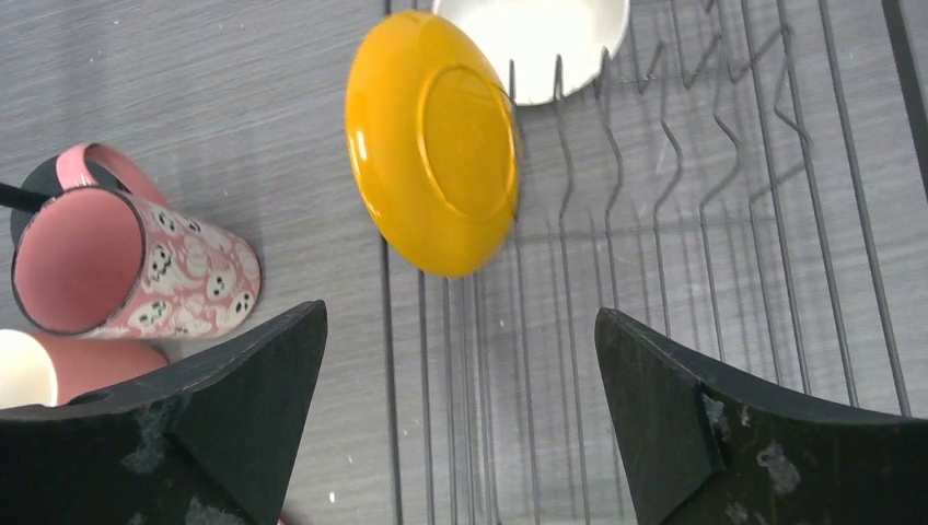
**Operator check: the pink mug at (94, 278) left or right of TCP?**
left

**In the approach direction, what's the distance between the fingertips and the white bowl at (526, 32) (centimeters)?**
around 24.7 cm

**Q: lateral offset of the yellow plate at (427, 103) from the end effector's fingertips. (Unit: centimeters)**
left: 1.7 cm

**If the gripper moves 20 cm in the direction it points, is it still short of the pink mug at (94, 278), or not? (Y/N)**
N

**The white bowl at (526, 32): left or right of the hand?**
right

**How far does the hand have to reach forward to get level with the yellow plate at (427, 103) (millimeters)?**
around 129 mm

